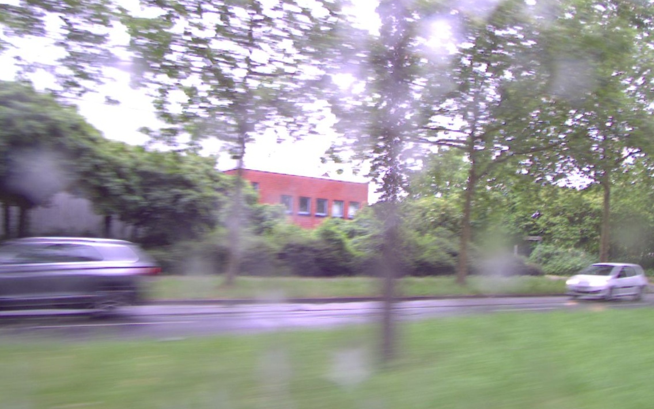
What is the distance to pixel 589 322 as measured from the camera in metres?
8.22

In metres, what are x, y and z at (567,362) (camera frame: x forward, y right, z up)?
(5.83, 2.53, -1.60)

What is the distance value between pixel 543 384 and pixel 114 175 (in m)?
22.3

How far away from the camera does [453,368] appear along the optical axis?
6.12 m

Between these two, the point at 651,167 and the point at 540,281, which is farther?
the point at 651,167

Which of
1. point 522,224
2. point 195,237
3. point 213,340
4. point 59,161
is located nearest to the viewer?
point 213,340

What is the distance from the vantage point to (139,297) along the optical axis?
1197 centimetres

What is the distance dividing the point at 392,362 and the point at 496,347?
5.54ft

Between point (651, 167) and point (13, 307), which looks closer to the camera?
point (13, 307)

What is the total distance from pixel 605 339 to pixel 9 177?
20.7m

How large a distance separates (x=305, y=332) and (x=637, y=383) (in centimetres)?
414

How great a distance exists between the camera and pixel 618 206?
4359 cm

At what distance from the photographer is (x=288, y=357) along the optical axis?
611 cm

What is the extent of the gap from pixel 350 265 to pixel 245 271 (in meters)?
5.64

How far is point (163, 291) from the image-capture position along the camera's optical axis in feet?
40.9

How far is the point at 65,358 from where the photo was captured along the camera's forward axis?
6.35 m

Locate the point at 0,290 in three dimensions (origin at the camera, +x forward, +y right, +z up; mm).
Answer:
(10864, -6324, -1609)

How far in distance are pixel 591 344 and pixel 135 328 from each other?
7.99 m

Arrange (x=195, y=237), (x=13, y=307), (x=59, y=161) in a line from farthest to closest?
(x=195, y=237), (x=59, y=161), (x=13, y=307)

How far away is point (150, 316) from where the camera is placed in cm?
1208

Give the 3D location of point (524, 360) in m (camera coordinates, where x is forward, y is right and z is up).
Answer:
(5.72, 2.03, -1.55)

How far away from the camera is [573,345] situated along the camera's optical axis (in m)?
6.56

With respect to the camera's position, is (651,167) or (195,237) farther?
(651,167)
